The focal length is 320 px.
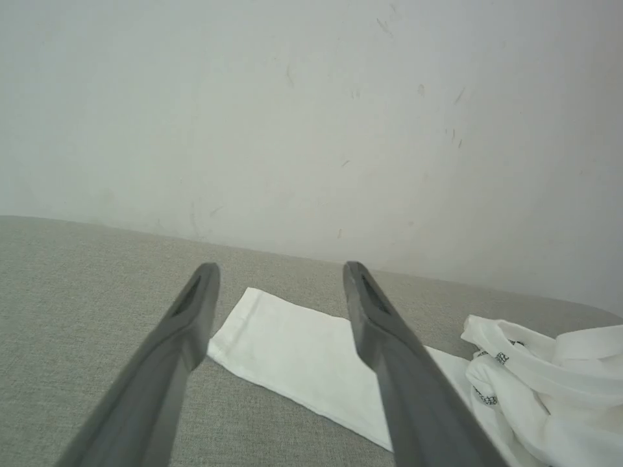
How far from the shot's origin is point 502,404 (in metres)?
0.243

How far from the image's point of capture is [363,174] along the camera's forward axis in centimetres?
54.9

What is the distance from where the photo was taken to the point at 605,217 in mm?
654

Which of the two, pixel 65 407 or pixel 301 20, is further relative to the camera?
pixel 301 20

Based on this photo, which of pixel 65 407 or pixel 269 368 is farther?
pixel 269 368

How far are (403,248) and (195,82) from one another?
459 mm

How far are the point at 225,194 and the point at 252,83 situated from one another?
0.182m

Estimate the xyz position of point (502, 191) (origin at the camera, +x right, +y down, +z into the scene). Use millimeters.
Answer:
(346, -77, 597)

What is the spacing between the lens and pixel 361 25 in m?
0.443

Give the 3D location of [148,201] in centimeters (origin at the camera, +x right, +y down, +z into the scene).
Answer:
(-27.5, -5.4, 52.2)

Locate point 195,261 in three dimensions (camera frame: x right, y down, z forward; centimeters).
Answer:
(-13.6, 3.2, 36.5)

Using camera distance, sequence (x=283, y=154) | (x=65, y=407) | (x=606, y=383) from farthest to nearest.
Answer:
(x=283, y=154) → (x=606, y=383) → (x=65, y=407)

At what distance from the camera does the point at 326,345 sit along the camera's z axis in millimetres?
282

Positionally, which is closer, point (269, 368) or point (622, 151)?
point (269, 368)

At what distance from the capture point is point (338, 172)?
541mm

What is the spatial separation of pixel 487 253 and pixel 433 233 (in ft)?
0.426

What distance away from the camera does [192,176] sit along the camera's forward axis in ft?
1.682

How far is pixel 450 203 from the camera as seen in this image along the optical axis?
596mm

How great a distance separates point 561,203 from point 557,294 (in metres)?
0.233

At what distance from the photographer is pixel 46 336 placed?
0.222 meters

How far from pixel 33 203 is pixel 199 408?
1.695 feet

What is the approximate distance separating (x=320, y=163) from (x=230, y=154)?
146 mm

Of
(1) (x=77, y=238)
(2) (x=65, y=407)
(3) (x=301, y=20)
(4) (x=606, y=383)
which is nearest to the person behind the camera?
(2) (x=65, y=407)
